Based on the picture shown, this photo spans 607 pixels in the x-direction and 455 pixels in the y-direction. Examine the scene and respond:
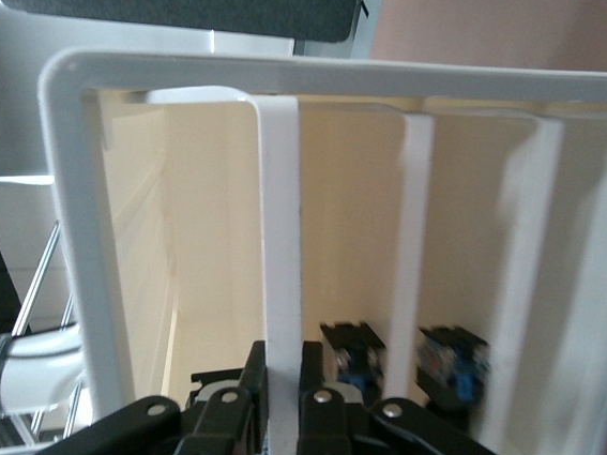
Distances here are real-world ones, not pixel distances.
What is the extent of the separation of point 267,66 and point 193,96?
0.027 m

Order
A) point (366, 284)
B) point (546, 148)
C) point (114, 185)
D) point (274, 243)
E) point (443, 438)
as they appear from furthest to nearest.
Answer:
point (366, 284) → point (546, 148) → point (114, 185) → point (274, 243) → point (443, 438)

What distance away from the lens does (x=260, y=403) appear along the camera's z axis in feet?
0.421

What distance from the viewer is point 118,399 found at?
164 millimetres

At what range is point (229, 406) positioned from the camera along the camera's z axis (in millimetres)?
114

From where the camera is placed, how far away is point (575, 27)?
276 mm

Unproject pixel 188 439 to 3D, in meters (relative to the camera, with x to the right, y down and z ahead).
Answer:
(-0.026, 0.047, 0.093)

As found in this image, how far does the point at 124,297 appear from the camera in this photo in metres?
0.167

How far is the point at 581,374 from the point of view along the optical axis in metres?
0.249

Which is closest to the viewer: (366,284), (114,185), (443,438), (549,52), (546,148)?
(443,438)

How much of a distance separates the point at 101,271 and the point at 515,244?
0.191m

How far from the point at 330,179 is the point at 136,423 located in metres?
0.180

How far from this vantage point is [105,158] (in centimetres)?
14.8

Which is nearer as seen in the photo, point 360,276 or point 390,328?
point 390,328

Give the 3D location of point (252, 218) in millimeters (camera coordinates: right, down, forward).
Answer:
(-43, -7, 354)

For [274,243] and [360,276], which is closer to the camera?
[274,243]

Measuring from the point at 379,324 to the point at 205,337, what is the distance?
208 mm

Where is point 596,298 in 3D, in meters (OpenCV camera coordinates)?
(0.172, 0.042, 0.238)

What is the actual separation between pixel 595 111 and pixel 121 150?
22.1 centimetres

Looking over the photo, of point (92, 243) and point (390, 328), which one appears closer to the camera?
point (92, 243)

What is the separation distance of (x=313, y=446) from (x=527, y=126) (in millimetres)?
175

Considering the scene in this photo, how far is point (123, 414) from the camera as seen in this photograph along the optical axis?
10.9cm

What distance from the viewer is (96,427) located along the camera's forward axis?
10.4 cm
